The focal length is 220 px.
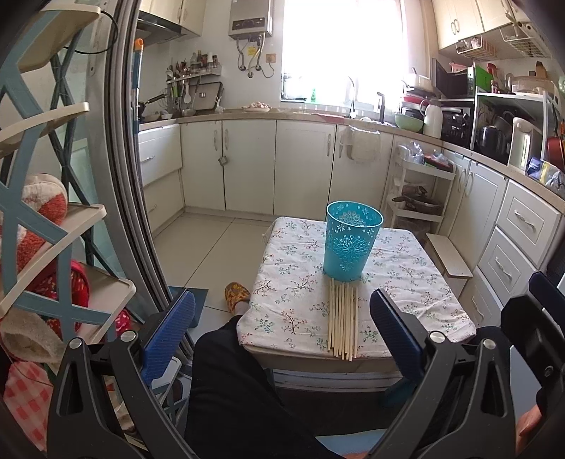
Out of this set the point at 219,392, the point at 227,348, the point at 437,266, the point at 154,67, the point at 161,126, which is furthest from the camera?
the point at 154,67

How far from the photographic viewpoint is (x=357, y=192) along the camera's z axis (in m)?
1.352

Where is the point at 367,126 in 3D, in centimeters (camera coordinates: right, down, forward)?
(51.7, -62.0, 113.0)

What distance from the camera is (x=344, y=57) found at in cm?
137.4

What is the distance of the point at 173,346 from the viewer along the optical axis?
0.080 m

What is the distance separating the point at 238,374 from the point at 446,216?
134.0 centimetres

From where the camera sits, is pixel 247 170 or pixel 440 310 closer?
pixel 440 310

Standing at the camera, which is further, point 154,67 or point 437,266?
point 154,67

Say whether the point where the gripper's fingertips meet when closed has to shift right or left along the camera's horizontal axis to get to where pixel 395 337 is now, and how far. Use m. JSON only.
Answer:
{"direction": "right", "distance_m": 0.051}

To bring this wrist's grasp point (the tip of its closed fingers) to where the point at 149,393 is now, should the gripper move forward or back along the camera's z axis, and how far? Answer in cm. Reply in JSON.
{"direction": "back", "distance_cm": 9.0}

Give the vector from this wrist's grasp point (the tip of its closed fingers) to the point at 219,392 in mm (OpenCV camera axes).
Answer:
(-96, 221, 130)

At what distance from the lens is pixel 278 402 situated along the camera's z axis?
0.879ft

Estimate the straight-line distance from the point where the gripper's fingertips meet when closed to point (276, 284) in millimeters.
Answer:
356

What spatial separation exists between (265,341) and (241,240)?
42.52 inches

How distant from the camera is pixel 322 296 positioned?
45.0 centimetres

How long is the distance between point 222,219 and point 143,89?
142.2 centimetres

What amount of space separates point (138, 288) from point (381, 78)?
2.135 meters

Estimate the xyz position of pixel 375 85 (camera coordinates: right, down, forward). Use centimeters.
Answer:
(81.6, -123.8, 144.7)

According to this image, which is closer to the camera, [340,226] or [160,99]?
[340,226]

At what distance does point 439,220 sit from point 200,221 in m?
1.655

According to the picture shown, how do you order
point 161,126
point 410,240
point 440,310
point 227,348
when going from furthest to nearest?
point 161,126 → point 410,240 → point 440,310 → point 227,348

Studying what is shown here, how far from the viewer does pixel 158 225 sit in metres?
1.341

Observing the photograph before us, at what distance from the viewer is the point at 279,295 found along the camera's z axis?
17.56 inches

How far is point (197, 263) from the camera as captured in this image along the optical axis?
46.08 inches

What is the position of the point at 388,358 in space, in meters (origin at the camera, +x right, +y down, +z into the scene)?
(0.193, 0.231, 0.306)

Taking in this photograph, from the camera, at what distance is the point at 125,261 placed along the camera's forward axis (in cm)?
41.1

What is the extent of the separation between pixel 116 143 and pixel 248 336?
0.437 metres
